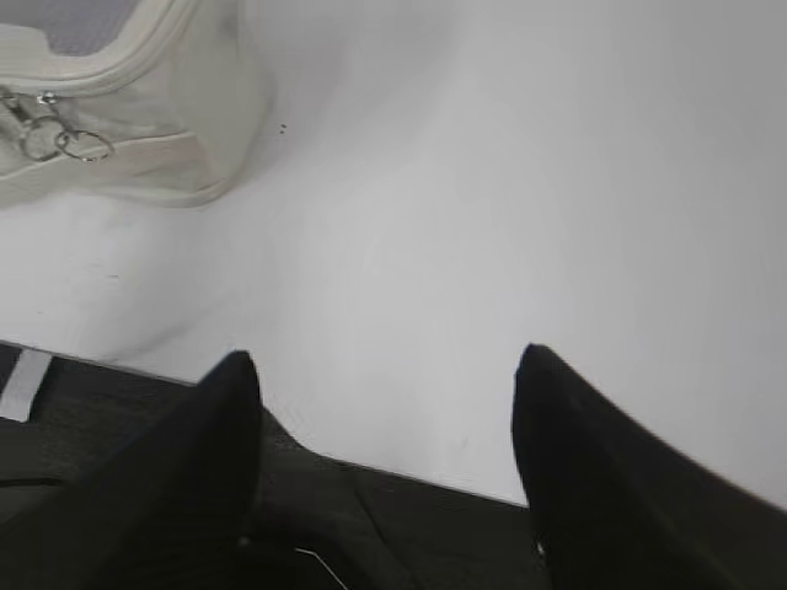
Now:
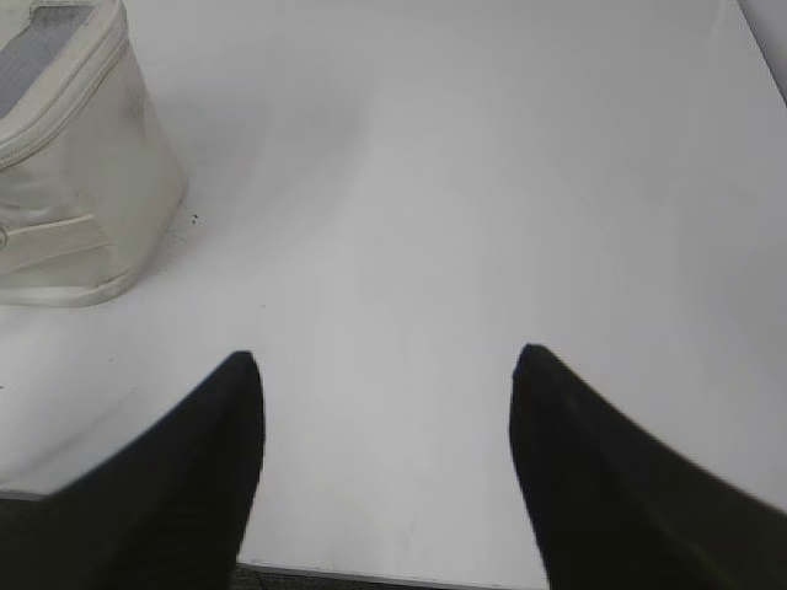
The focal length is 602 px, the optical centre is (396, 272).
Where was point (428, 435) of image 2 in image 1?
[487, 364]
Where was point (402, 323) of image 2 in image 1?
[474, 254]
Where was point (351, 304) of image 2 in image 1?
[426, 229]
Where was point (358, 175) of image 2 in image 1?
[445, 92]
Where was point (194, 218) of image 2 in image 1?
[282, 128]
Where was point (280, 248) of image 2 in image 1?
[363, 166]
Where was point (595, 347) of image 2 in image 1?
[664, 296]
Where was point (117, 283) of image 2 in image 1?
[212, 190]
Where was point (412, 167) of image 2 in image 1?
[502, 87]
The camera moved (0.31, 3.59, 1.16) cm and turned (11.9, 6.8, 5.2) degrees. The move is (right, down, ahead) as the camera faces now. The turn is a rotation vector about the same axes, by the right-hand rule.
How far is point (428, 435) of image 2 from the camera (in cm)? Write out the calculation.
Same point in image 1: (487, 364)
Lens distortion: small
With the camera's turn undone = (487, 364) rotated by (-11.9, -6.8, -5.2) degrees = (432, 490)
Parallax in y = 490 - 435 = 55 px
Pixels from centre = 490 - 272 = 218 px
Depth = (focal length * move down - pixels from centre * move ahead) / parallax = (602 * 3.59 - 218 * 1.16) / 55 = (2161.18 - 252.88) / 55 = 1908.3 / 55 = 34.7 cm
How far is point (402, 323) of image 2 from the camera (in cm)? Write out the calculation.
Same point in image 1: (474, 254)
Lens distortion: small
With the camera's turn undone = (474, 254) rotated by (-11.9, -6.8, -5.2) degrees = (406, 376)
Parallax in y = 376 - 323 = 53 px
Pixels from centre = 376 - 272 = 104 px
Depth = (focal length * move down - pixels from centre * move ahead) / parallax = (602 * 3.59 - 104 * 1.16) / 53 = (2161.18 - 120.64) / 53 = 2040.54 / 53 = 38.5 cm
